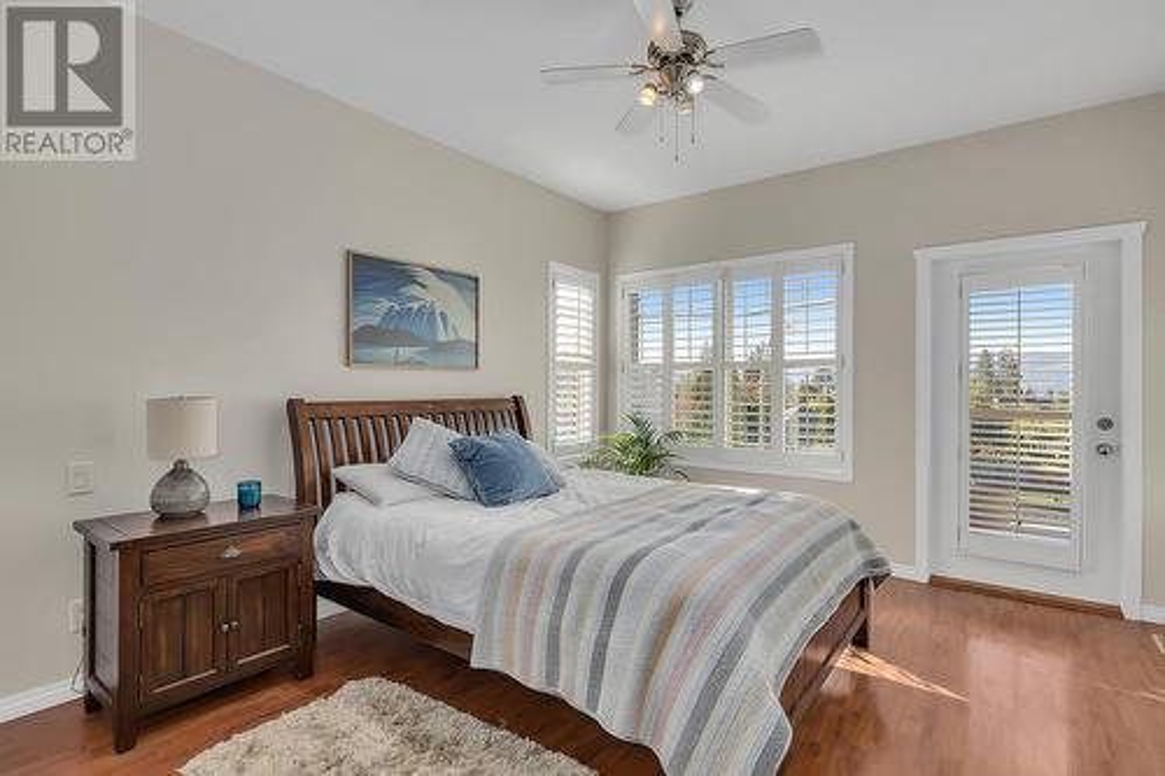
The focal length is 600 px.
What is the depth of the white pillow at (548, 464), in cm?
349.0
